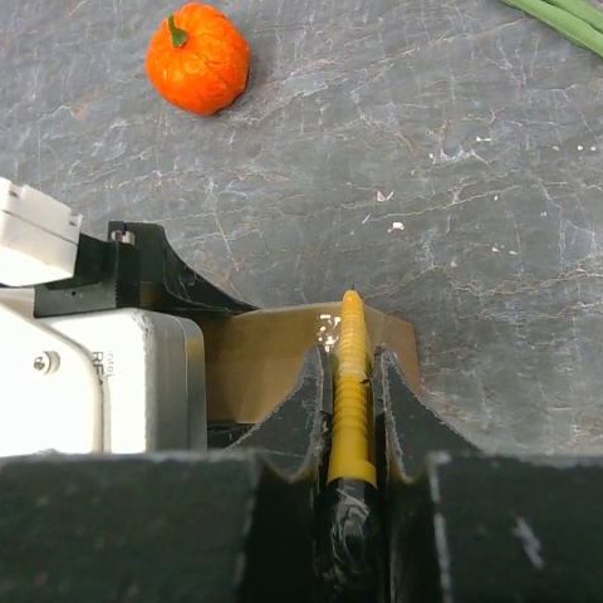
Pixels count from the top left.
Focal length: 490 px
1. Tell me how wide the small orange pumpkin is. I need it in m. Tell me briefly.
Close to 0.075 m.
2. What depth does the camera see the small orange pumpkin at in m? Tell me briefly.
Maybe 0.350 m.
